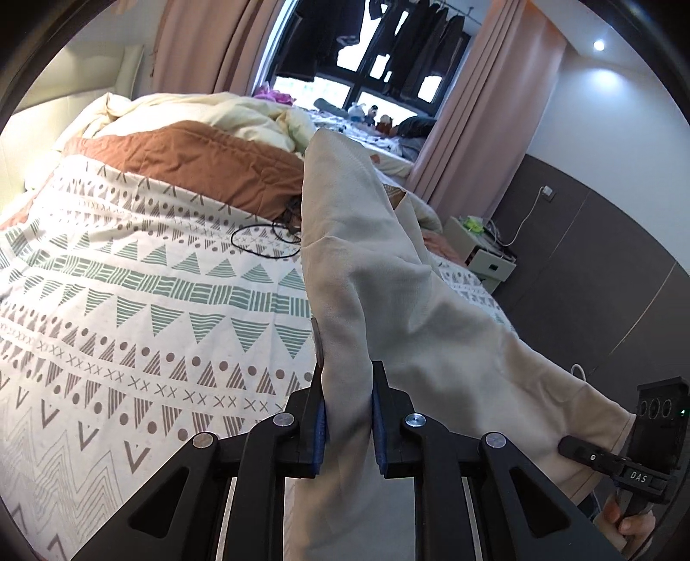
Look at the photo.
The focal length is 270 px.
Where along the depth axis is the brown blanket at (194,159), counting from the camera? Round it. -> About 55 cm.
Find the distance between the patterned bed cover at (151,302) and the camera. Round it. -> About 38 cm.
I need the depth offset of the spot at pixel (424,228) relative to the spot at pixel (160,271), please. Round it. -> About 73 cm.
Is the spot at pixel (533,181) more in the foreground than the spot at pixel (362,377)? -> No.
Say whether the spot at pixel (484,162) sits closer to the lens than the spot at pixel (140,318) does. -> No.
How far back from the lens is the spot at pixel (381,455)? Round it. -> About 7 cm.
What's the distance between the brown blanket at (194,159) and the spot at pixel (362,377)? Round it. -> About 73 cm.
